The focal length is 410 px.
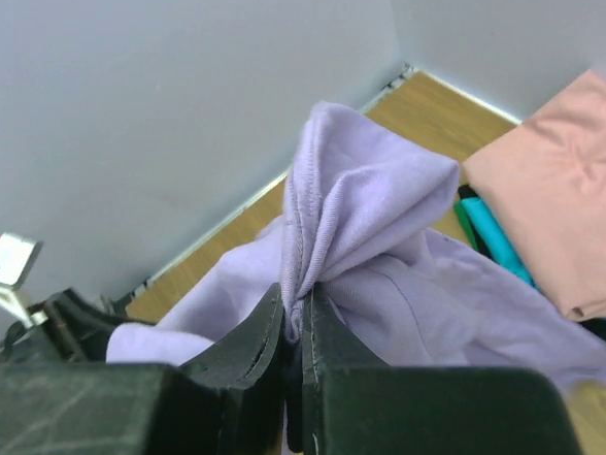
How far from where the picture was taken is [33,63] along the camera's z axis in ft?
1.62

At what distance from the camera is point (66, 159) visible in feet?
1.91

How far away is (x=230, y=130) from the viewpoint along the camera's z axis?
0.69 metres

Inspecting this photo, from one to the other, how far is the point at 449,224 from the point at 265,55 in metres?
0.38

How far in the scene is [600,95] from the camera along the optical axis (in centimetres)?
46.4

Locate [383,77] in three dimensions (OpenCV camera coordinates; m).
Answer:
(0.159, -0.294, 0.803)

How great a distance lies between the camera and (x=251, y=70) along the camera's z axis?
0.65 m

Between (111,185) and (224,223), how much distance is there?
20.3 centimetres

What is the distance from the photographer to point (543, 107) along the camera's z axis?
1.677 feet

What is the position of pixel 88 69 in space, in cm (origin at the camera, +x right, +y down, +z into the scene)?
(-27.5, -20.2, 52.8)

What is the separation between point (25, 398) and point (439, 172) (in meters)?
0.14

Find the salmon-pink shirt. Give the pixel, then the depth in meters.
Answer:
[568,214], 0.444 meters

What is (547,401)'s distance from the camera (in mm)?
32

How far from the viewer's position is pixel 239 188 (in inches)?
30.82

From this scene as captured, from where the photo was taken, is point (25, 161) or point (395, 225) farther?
point (25, 161)

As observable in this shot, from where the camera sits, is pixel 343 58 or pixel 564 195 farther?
pixel 343 58

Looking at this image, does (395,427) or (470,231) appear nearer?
(395,427)

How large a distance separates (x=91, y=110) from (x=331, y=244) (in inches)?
21.40
